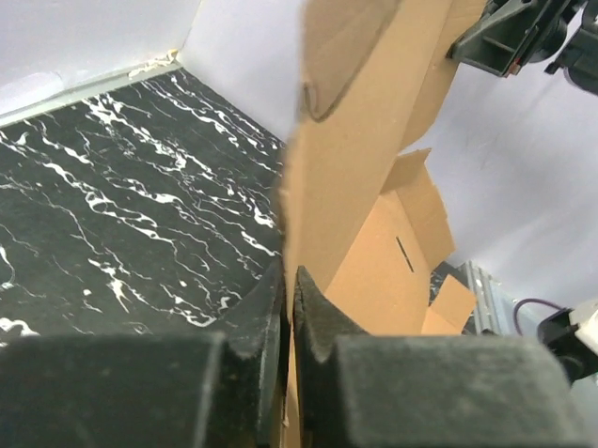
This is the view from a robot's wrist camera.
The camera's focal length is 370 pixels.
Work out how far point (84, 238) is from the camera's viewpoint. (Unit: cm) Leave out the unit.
35.4
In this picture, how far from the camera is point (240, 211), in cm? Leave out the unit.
50.7
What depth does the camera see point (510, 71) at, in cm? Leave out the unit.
34.5
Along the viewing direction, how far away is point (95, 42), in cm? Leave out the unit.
50.1
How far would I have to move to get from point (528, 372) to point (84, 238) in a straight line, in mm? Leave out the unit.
396
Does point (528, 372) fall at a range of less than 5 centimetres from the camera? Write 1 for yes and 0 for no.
1
